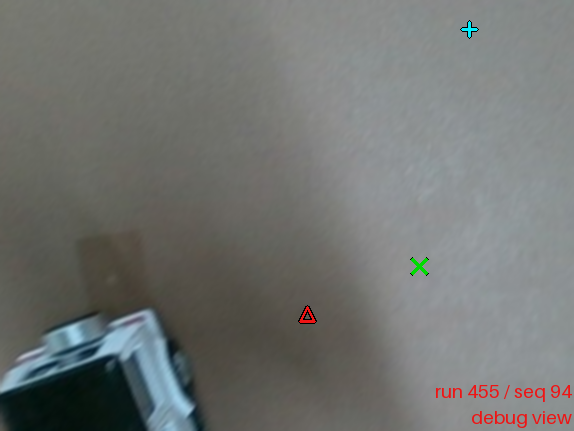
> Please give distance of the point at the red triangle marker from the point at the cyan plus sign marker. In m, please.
0.110
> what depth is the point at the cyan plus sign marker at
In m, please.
0.267
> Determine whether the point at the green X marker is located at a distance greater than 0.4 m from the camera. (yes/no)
no
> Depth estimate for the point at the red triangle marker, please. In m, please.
0.271
